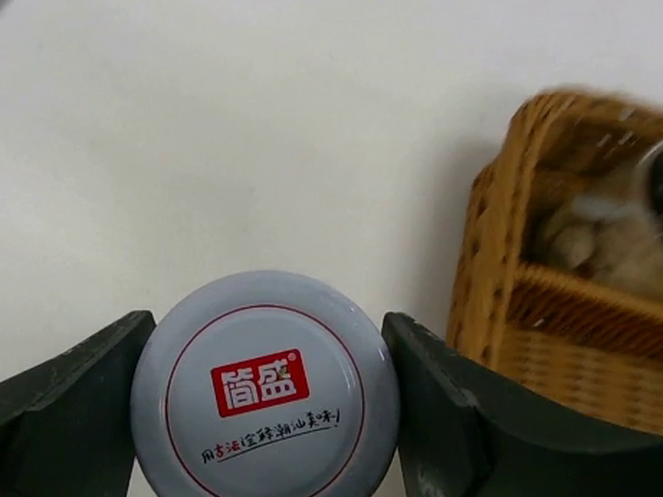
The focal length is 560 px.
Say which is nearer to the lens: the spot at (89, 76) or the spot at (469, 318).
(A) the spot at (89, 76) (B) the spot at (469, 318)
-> B
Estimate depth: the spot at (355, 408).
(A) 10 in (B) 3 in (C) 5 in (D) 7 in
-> C
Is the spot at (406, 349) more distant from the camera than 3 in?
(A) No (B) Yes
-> B
